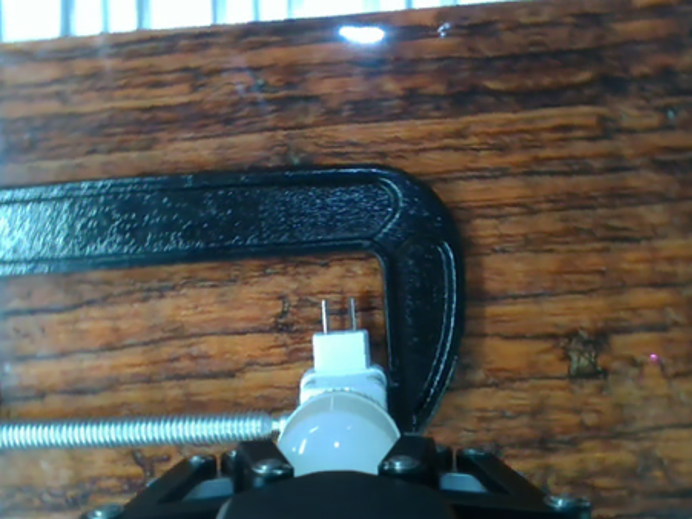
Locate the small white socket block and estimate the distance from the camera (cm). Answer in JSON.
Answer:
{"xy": [344, 355], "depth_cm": 34.1}

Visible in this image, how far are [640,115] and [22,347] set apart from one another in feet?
1.119

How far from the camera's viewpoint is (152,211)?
351 mm

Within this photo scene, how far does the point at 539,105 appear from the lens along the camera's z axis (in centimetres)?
35.3

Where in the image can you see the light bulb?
[333, 436]

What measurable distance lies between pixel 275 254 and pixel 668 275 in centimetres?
19.8

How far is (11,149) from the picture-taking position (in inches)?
14.45

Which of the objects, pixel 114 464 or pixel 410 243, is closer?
pixel 410 243

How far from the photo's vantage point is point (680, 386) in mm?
351

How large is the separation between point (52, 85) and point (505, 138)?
9.35 inches

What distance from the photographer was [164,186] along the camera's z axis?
0.351 meters

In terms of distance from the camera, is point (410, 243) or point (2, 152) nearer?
point (410, 243)

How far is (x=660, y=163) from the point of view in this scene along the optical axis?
13.78 inches

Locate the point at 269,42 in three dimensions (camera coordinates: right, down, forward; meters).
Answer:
(-0.040, -0.113, 0.360)

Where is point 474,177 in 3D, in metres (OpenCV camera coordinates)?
(0.066, -0.042, 0.355)

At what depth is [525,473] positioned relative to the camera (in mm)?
356

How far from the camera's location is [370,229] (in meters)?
0.344

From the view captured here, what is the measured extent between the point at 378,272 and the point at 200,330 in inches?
3.86

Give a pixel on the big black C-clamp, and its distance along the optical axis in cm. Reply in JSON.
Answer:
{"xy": [161, 224], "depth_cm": 35.0}
